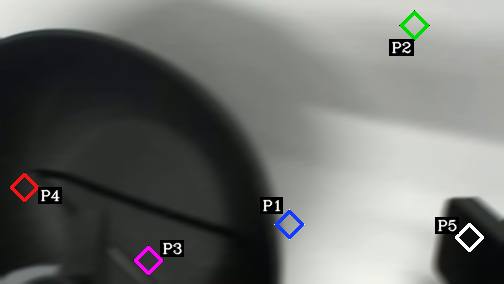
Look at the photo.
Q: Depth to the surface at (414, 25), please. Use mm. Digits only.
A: 252
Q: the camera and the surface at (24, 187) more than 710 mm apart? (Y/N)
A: N
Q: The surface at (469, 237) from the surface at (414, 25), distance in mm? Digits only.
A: 123
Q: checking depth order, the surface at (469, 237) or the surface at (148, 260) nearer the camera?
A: surface at (469, 237)
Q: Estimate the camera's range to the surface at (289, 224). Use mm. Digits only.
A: 262
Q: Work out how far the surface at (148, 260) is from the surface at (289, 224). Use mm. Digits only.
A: 69
